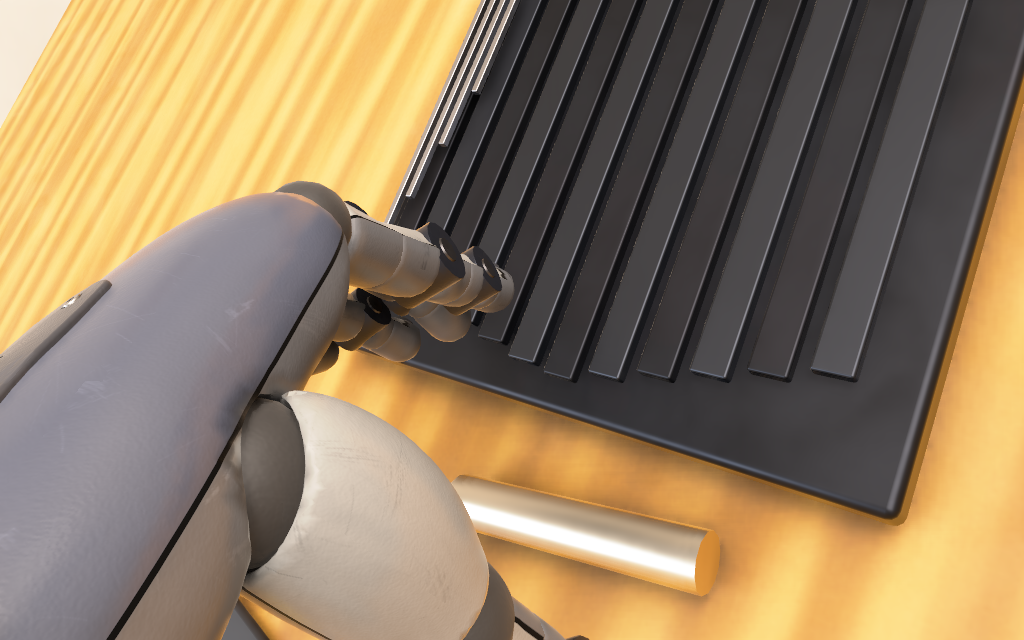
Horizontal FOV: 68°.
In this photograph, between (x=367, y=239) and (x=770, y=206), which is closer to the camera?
(x=367, y=239)

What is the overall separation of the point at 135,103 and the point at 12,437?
58.1 cm

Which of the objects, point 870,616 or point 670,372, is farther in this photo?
point 670,372

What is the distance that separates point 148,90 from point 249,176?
19.9 cm

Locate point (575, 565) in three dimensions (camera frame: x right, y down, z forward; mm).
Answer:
(20, 78, 242)

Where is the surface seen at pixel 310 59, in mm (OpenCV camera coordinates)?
(-120, -156, 454)

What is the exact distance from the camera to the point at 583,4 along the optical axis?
0.31m

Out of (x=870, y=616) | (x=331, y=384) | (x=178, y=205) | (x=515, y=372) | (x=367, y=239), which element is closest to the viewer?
(x=367, y=239)

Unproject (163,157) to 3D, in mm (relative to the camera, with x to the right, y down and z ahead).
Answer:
(-237, -110, 517)

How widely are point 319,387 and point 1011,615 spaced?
264 mm

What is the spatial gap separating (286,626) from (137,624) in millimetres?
252

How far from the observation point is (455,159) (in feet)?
1.04

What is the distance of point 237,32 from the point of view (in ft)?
1.72

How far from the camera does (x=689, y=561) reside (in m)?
0.20

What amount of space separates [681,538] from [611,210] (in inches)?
4.40

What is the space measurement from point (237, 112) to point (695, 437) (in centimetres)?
38.4

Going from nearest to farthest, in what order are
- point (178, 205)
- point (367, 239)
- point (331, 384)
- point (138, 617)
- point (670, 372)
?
point (138, 617) < point (367, 239) < point (670, 372) < point (331, 384) < point (178, 205)

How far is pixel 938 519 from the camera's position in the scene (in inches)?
7.55

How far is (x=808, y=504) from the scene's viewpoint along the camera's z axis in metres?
0.21

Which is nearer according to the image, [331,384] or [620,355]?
[620,355]

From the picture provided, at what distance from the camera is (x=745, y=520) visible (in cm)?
21.8

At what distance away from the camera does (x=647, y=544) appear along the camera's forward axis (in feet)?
0.70

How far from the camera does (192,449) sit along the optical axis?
0.08 metres
